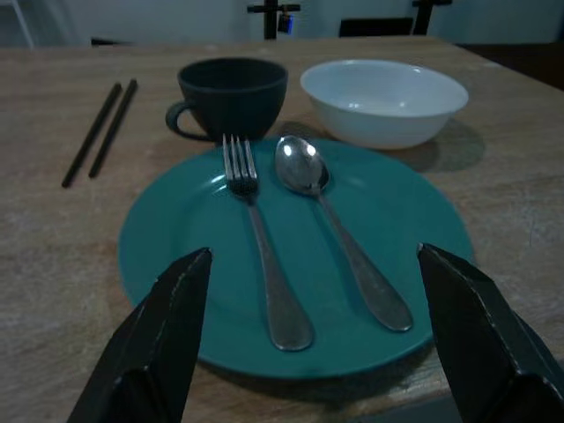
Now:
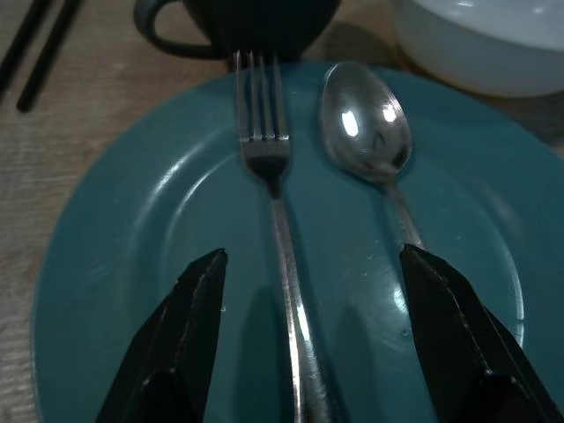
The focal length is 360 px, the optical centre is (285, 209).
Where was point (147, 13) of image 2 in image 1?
[174, 117]
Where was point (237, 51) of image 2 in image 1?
[223, 133]
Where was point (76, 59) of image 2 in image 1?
[121, 149]
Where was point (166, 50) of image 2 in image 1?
[182, 136]
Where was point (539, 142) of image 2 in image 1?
[402, 166]
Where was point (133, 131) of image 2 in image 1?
[165, 176]
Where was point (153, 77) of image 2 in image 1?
[171, 156]
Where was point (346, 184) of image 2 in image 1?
[293, 198]
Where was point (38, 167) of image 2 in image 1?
[103, 204]
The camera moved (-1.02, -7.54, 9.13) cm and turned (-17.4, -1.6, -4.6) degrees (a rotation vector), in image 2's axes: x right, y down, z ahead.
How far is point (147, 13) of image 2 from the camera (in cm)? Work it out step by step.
Match in image 1: (174, 117)
Lens distortion: small
With the camera's turn undone = (174, 117) rotated by (17.4, 1.6, 4.6) degrees = (184, -22)
Shift in x = 184 − 147 = 37 px
Pixels from centre = 184 − 285 = -101 px
Depth = (focal length × move right − pixels from centre × move ahead) / shift = (360 × (-1.02) − (-101) × 9.13) / 37 = (-367.2 − (-922.13)) / 37 = 554.93 / 37 = 15.0 cm
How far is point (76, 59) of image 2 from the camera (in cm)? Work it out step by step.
Match in image 1: (121, 149)
Lens distortion: small
With the camera's turn undone = (121, 149) rotated by (17.4, 1.6, 4.6) degrees = (126, 14)
Shift in x = 126 − 76 = 50 px
Pixels from centre = 126 − 285 = -159 px
Depth = (focal length × move right − pixels from centre × move ahead) / shift = (360 × (-1.02) − (-159) × 9.13) / 50 = (-367.2 − (-1451.67)) / 50 = 1084.47 / 50 = 21.7 cm
